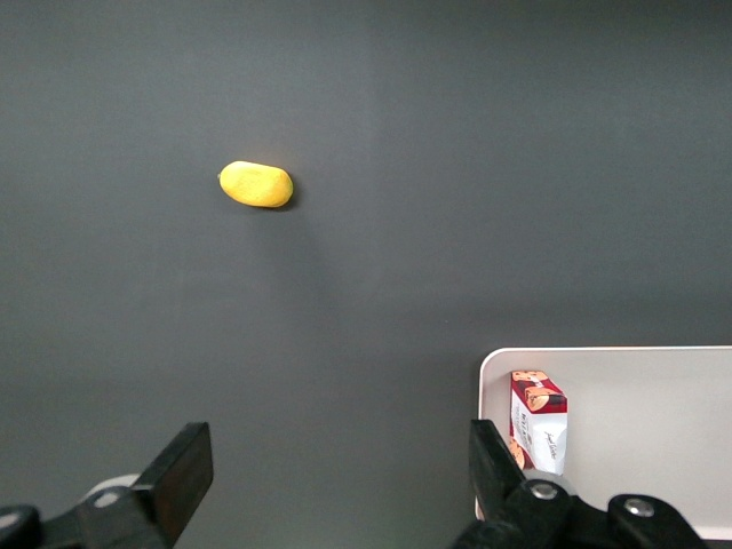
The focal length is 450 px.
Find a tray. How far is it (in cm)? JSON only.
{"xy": [649, 431], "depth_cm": 58.0}
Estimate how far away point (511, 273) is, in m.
0.551
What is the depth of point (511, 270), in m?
0.550
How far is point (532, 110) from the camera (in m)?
0.513
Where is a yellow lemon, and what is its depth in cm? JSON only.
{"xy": [260, 185], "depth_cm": 51.1}
